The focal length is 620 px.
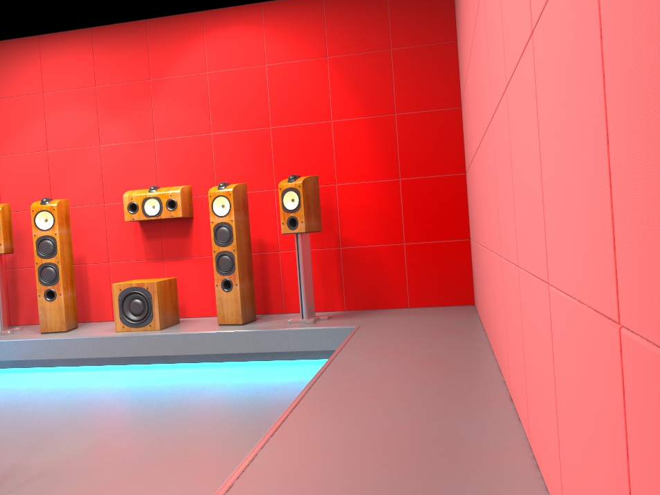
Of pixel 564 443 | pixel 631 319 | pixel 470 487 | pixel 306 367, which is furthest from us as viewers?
pixel 306 367

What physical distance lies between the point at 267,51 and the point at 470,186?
1987 millimetres

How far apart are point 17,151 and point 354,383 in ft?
13.8

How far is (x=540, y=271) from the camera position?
1.32 metres

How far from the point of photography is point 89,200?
5.23 m

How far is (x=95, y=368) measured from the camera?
4525 millimetres

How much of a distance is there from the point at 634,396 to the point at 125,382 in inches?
148

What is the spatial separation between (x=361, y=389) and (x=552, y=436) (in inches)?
47.9

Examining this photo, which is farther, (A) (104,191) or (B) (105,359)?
(A) (104,191)

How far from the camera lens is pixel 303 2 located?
483 cm

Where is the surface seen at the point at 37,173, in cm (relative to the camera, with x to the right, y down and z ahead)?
(-254, -64, 530)

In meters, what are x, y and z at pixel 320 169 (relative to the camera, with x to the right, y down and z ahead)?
(-0.07, -0.62, 4.86)

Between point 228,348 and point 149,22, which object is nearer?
point 228,348

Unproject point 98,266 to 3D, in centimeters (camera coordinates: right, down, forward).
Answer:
(-197, 17, 523)

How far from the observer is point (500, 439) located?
1801 millimetres

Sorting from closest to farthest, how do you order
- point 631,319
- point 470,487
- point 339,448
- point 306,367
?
point 631,319 → point 470,487 → point 339,448 → point 306,367

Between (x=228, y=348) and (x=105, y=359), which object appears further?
(x=105, y=359)

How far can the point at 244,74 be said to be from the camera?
4.94m

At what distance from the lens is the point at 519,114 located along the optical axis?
1.48 meters

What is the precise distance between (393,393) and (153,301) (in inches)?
103

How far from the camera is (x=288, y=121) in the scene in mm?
4888

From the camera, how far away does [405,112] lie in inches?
186

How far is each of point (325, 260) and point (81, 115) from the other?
8.02 feet
